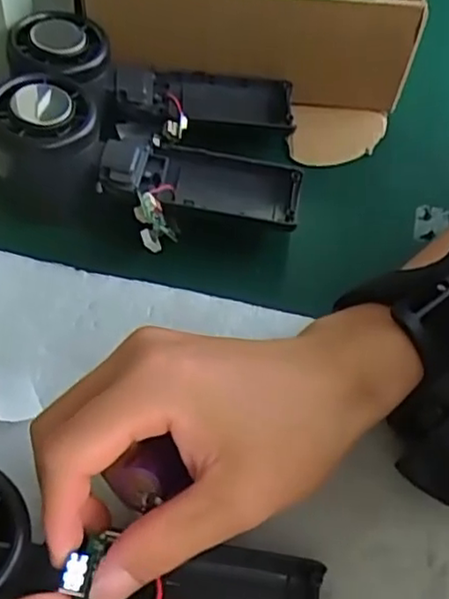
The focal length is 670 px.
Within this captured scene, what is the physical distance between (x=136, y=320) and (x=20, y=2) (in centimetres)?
20.2

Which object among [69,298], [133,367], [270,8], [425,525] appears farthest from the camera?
[270,8]

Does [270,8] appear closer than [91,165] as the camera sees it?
No

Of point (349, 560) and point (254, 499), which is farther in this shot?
point (349, 560)

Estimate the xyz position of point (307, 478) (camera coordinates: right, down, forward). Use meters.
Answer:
(0.028, 0.060, 0.222)

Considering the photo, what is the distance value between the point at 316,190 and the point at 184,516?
251 mm

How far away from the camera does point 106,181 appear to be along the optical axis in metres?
0.35

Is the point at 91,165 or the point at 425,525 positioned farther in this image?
the point at 91,165

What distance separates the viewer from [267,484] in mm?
214

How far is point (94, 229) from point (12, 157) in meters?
0.05

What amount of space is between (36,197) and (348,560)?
237mm

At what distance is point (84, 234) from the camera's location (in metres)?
0.36

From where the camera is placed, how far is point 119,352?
224 millimetres

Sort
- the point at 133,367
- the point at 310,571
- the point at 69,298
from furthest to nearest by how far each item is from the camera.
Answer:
the point at 69,298, the point at 310,571, the point at 133,367

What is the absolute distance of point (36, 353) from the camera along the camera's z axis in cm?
30.7

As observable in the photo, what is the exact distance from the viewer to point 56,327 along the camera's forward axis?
31.7cm

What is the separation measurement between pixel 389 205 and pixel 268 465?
0.25 m

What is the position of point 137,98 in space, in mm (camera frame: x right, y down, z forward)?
(-50, -114, 393)

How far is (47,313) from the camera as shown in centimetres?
32.2

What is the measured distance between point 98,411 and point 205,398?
0.03 m

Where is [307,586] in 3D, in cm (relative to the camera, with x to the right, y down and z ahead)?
(3.2, 10.9, 24.7)

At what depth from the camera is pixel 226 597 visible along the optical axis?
240 millimetres

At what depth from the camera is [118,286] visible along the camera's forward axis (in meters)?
0.33
